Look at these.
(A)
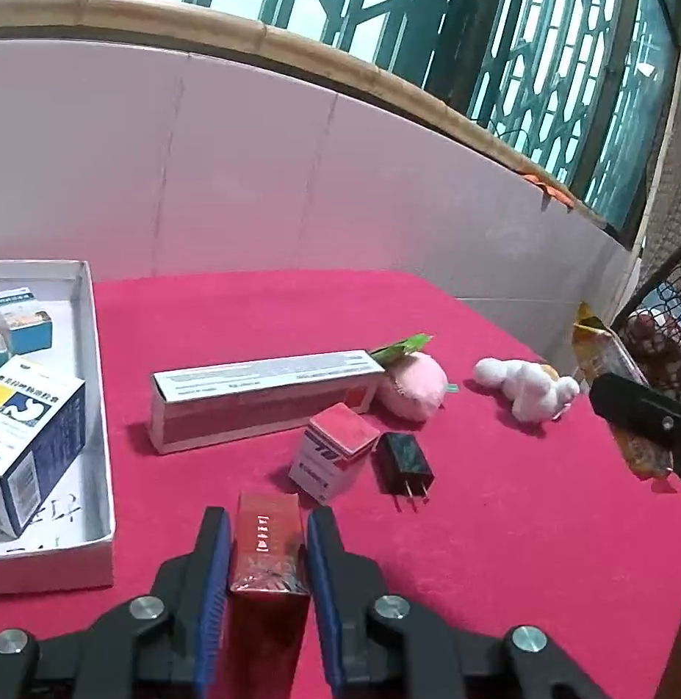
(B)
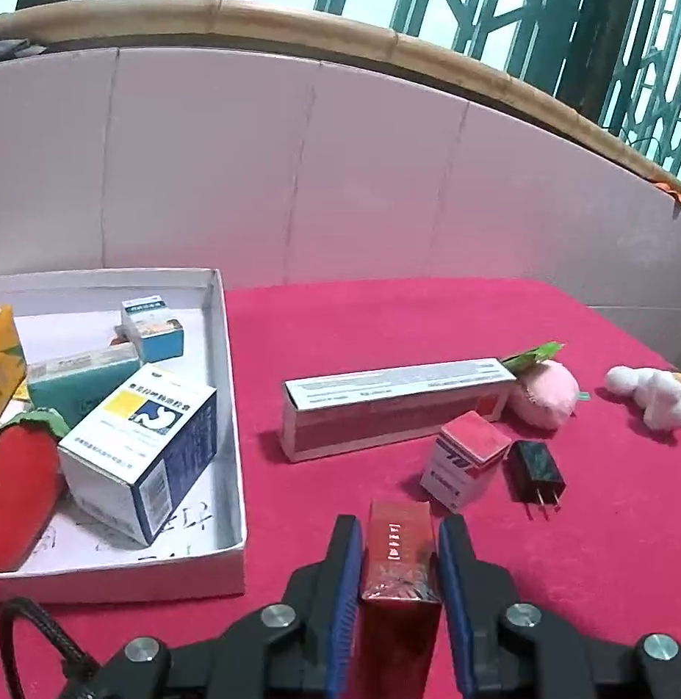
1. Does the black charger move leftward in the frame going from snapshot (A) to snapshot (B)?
no
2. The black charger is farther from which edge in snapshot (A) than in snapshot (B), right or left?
right
